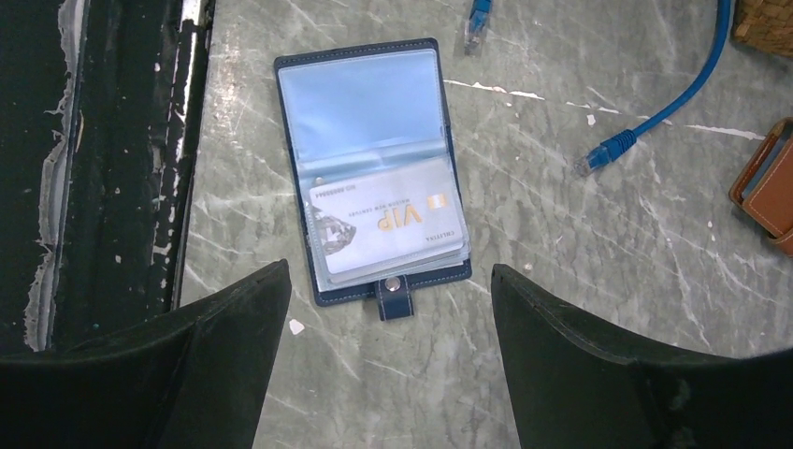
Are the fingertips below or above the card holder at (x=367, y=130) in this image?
Below
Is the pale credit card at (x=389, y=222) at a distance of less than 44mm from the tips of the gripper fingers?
No
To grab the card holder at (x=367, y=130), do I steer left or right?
Left
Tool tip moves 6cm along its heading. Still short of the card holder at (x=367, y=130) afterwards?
Yes
